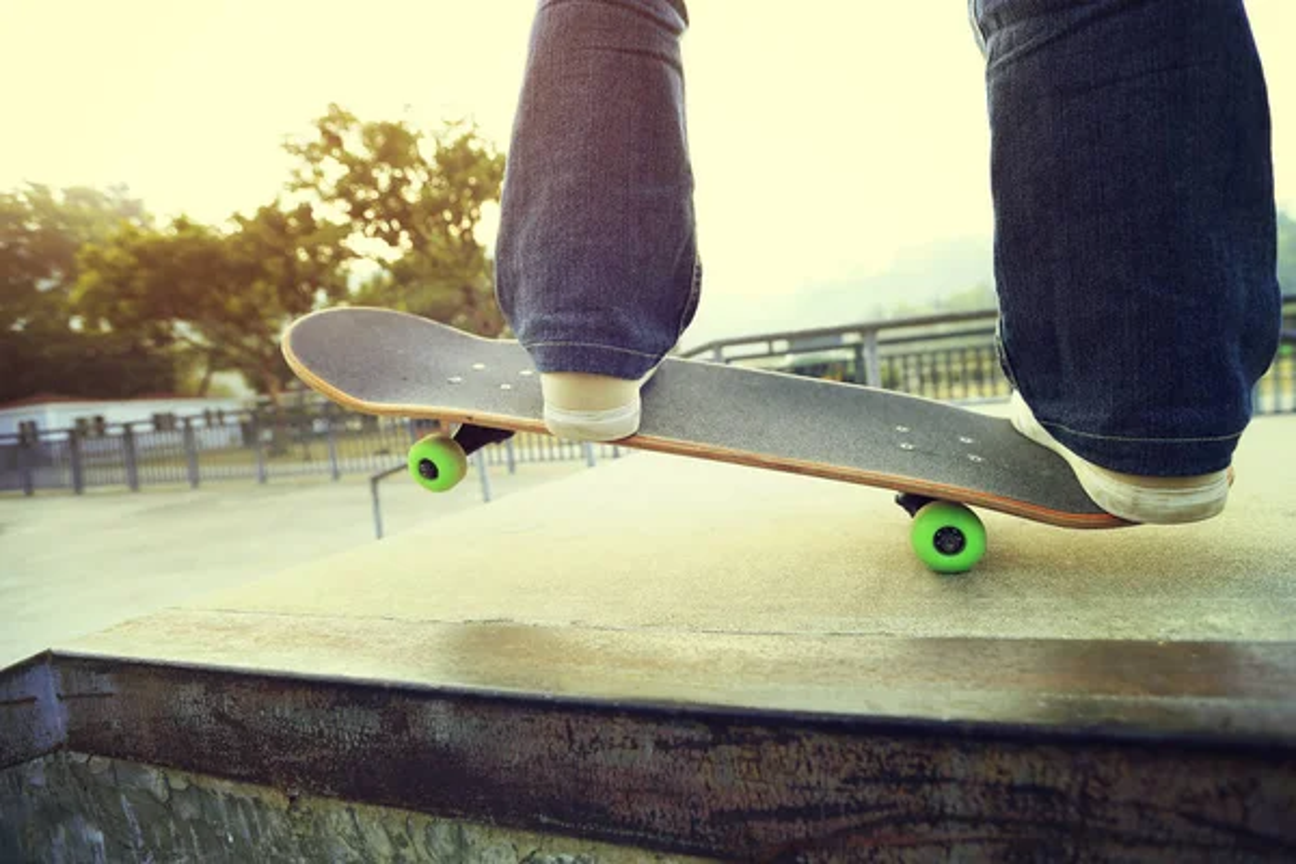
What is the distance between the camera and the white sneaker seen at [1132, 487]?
62.2 cm.
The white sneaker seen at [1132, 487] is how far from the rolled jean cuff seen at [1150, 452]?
3.3 cm.
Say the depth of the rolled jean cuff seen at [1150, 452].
60.3 cm.
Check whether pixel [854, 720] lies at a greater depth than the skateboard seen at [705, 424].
No.
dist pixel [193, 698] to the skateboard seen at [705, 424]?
48.7 cm.
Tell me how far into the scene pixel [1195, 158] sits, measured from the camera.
56.6 cm.
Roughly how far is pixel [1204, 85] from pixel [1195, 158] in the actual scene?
4.8 cm.
